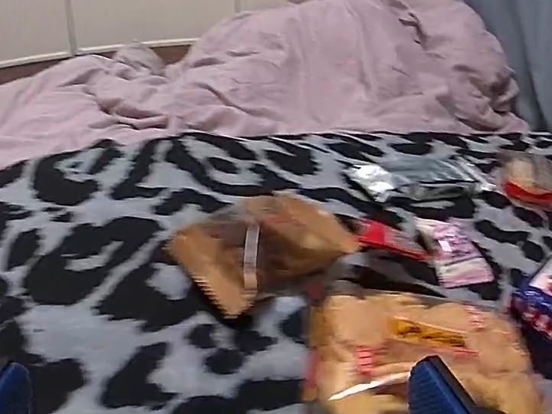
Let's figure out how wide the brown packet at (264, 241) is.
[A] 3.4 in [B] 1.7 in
B

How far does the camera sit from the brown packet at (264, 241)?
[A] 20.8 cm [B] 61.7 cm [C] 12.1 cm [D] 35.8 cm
A

